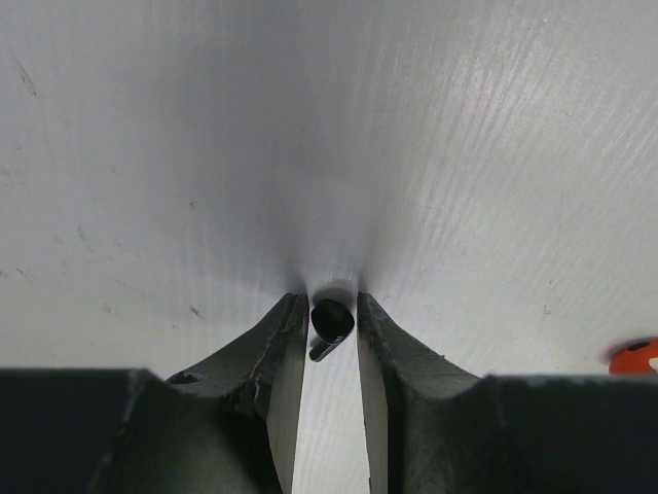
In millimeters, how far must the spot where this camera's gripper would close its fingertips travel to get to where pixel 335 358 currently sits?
34

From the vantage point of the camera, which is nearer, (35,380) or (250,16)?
(35,380)

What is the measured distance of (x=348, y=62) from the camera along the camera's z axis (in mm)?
104

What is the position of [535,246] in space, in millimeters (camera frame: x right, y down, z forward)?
(69, -2, 134)

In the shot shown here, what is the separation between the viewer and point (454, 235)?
13.3cm

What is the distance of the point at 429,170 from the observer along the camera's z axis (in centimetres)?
12.0

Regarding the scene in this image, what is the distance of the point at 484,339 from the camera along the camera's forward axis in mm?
160

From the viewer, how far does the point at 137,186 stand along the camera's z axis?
12.7cm

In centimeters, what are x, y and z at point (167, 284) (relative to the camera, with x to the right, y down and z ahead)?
(-6.1, 1.2, 15.0)

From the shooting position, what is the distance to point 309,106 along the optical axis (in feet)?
0.36

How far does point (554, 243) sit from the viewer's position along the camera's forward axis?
0.436 feet

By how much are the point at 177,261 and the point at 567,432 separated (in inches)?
5.31

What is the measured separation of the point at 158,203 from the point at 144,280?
3.5cm

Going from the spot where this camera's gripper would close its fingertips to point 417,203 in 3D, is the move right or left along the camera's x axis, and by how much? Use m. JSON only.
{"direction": "right", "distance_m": 0.028}

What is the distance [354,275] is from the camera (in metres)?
0.14

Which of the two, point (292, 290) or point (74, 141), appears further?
point (292, 290)

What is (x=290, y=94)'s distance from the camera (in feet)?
0.36

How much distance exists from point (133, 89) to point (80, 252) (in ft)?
0.22

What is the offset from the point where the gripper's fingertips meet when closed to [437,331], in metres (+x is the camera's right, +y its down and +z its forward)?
(0.042, 0.014, 0.009)

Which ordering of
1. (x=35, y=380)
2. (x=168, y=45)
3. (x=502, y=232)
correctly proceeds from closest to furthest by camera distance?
1. (x=35, y=380)
2. (x=168, y=45)
3. (x=502, y=232)

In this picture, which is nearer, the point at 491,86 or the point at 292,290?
the point at 491,86

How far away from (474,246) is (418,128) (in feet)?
0.15

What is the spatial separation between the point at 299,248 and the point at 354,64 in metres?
0.06

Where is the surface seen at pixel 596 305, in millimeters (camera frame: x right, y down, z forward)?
(99, 20, 147)

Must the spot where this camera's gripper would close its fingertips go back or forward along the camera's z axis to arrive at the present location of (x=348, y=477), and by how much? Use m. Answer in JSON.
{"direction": "forward", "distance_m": 0.078}

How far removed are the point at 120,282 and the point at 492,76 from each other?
14.2cm

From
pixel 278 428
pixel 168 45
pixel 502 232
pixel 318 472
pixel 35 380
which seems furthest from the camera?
pixel 318 472
